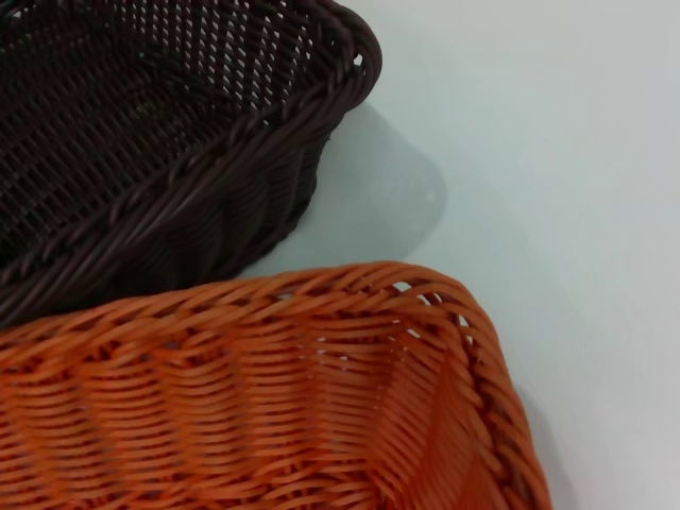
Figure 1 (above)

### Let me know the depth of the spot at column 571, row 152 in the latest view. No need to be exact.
32 cm.

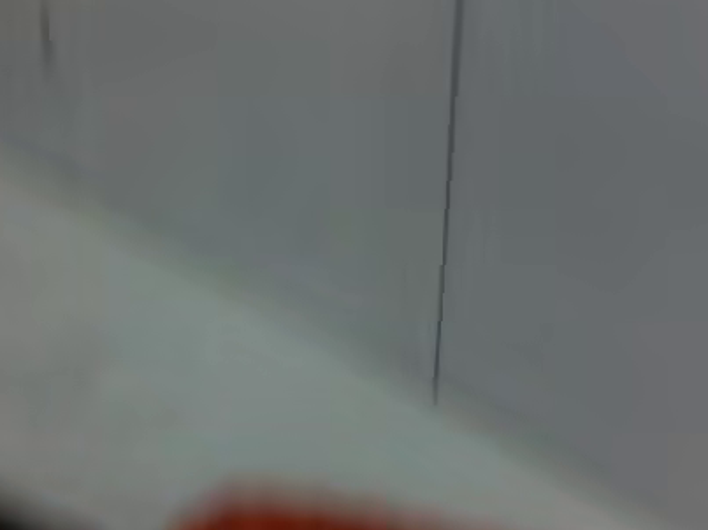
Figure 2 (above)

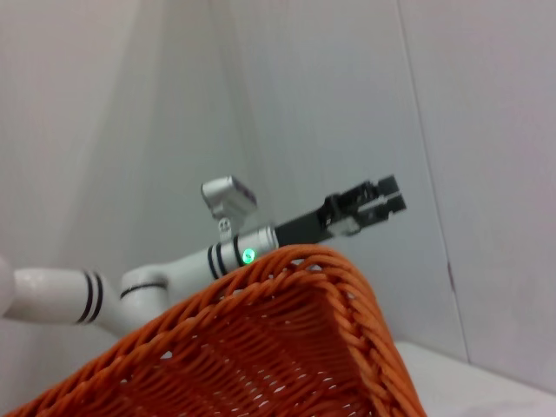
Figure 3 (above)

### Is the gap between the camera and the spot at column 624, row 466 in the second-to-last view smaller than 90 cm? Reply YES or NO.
YES.

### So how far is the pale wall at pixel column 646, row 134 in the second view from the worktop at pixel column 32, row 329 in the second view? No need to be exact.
42 cm.

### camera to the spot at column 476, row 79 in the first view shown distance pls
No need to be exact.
35 cm.

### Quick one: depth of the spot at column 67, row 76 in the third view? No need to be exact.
116 cm.

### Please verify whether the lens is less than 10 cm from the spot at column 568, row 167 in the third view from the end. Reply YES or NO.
NO.

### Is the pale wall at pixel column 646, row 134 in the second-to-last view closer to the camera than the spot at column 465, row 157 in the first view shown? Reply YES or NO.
NO.

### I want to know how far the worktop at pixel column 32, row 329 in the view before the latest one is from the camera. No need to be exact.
71 cm.

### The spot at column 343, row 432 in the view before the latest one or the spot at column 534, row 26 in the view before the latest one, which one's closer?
The spot at column 534, row 26 in the view before the latest one.

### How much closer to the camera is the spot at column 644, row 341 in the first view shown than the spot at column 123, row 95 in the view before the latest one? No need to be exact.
49 cm.

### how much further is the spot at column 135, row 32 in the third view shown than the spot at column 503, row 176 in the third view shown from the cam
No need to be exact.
59 cm.

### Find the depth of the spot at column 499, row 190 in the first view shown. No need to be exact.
31 cm.

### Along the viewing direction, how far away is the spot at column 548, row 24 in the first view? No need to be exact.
37 cm.

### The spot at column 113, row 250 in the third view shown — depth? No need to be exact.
122 cm.

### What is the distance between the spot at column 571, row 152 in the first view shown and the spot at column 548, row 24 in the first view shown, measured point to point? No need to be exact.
9 cm.

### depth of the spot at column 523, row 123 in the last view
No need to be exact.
63 cm.

